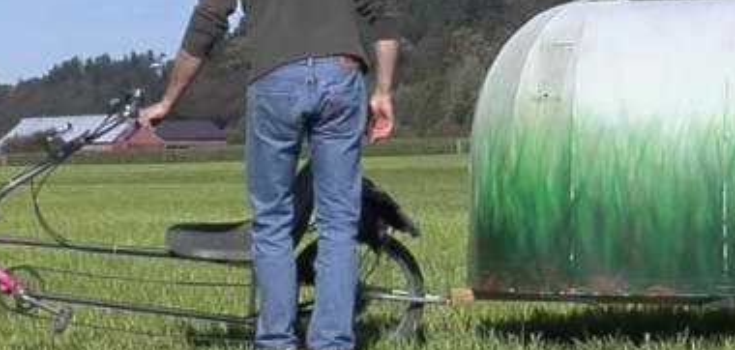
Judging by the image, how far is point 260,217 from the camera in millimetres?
7624

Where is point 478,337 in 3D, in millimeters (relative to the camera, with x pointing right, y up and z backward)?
(540, -788, -8549)

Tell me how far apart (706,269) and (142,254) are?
2.68m

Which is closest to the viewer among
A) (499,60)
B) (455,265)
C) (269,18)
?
(269,18)

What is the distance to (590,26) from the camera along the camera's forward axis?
8499 millimetres

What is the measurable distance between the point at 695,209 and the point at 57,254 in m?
10.0

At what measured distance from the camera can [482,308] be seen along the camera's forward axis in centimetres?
1057

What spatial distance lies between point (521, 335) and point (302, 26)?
89.1 inches

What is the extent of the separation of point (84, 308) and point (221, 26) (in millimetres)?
2335

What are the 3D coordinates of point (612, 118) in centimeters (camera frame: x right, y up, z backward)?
(115, 26, -818)

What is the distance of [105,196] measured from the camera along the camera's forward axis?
4418cm

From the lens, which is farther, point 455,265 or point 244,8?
point 455,265

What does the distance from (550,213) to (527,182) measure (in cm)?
18

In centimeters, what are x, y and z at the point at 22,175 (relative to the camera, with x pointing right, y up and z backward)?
(-158, 0, -819)

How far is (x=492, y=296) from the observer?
27.9 feet

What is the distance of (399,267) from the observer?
848cm

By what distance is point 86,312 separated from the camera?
32.5 ft

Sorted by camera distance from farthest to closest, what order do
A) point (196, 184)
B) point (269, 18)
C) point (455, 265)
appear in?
point (196, 184)
point (455, 265)
point (269, 18)

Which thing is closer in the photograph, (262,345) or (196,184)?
(262,345)

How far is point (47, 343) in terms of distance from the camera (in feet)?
28.2

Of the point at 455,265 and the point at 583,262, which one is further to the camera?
the point at 455,265

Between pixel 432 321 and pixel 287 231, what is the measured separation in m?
2.07

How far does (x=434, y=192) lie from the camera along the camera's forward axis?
1606 inches
